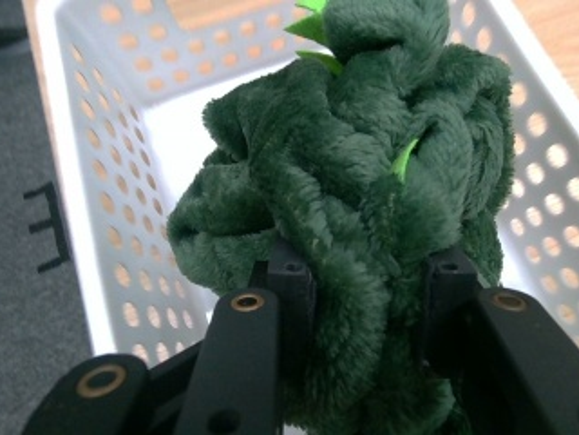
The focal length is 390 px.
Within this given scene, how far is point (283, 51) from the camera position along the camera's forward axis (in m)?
0.220

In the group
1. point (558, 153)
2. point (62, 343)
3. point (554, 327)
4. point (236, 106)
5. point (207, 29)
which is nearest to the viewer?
point (554, 327)

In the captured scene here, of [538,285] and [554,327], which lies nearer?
[554,327]

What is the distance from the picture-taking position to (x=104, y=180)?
0.493ft

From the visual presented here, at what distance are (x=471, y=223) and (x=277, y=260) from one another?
0.064m

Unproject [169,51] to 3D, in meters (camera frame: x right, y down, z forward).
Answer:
(-0.060, -0.083, 0.199)

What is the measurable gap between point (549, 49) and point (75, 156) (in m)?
0.250

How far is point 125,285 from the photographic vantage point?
137mm

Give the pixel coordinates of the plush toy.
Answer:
(355, 182)

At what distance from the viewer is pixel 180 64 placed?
8.19 inches

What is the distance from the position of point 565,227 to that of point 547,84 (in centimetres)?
5.4

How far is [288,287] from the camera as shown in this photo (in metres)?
0.076

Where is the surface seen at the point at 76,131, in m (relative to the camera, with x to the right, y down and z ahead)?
(-0.076, -0.031, 0.144)

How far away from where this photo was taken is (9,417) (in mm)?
781

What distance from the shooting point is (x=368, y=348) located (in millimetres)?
77

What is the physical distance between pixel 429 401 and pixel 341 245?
3.8 centimetres

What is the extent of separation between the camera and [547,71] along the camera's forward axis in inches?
5.18

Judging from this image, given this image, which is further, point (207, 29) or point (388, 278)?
point (207, 29)
